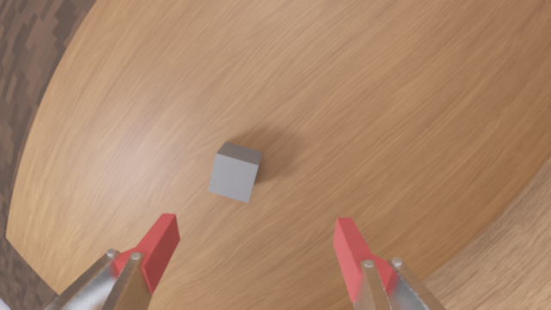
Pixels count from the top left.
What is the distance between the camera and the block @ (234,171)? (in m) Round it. About 0.30 metres.
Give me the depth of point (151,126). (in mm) 336 millimetres, roughly.
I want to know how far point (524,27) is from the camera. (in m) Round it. Estimated at 0.26 metres.
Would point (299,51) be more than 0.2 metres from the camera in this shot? Yep
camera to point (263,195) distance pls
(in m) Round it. I'd estimate 0.36 metres.
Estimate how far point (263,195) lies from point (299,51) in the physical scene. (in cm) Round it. Just about 20 centimetres.
